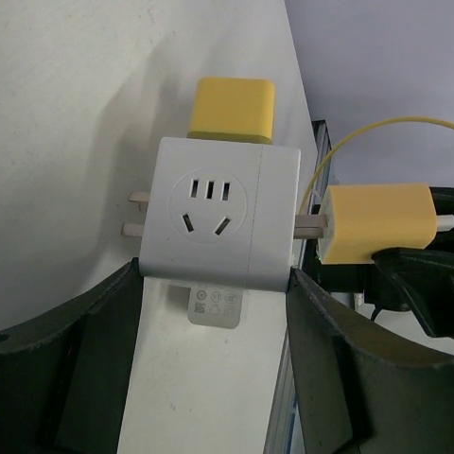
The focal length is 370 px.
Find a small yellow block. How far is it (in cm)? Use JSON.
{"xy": [233, 108], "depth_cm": 18.4}
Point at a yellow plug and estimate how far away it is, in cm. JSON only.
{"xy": [371, 218], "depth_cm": 15.2}
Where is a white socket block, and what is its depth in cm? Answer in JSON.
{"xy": [219, 218], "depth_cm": 14.3}
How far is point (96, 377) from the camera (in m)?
0.093
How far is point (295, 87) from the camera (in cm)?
49.3
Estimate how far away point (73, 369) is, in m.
0.079
